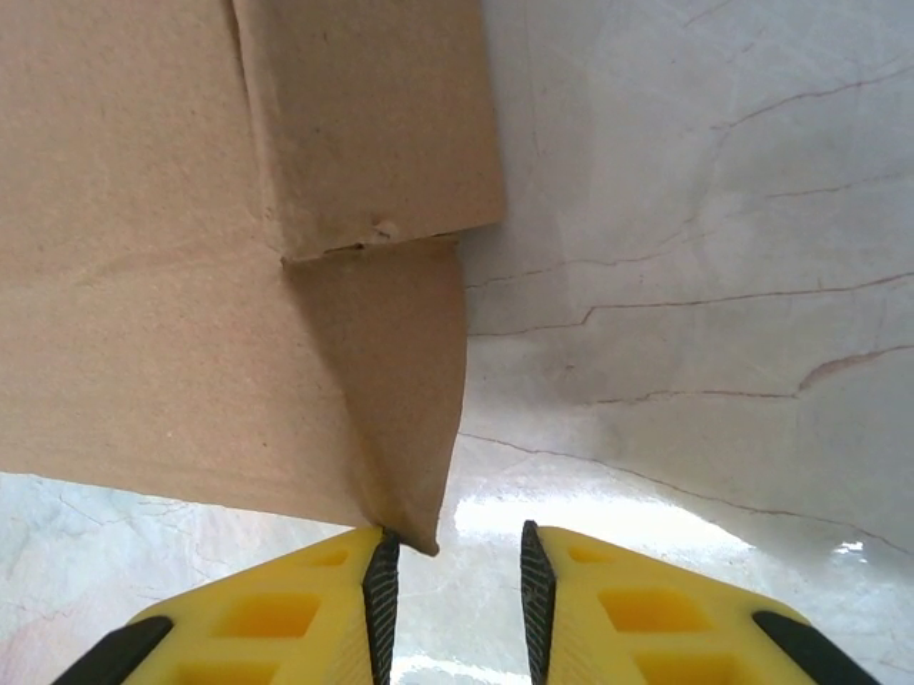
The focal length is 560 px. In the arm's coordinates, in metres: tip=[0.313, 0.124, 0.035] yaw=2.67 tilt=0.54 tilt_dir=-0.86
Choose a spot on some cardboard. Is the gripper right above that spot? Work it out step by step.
Cardboard: pixel (176, 364)
Going straight down, the gripper lands at: (523, 482)
Offset right in the picture ~ -0.045 m
Offset up in the picture ~ 0.031 m
Picture right, in the arm's axes = (cos(yaw), sin(yaw)) = (cos(2.67), sin(2.67)) = (-0.891, 0.454)
Picture up, in the arm's axes = (-sin(yaw), cos(yaw)) = (-0.454, -0.891)
Move = offset right * picture right + offset up * picture up = -0.045 * (-0.891, 0.454) + 0.031 * (-0.454, -0.891) = (0.026, -0.048) m
Target = tip + move = (0.313, 0.124) + (0.026, -0.048) = (0.339, 0.076) m
Length of the move = sqrt(0.026**2 + (-0.048)**2) = 0.055 m
Lined up (within 0.02 m)? 0.055 >= 0.02, so no
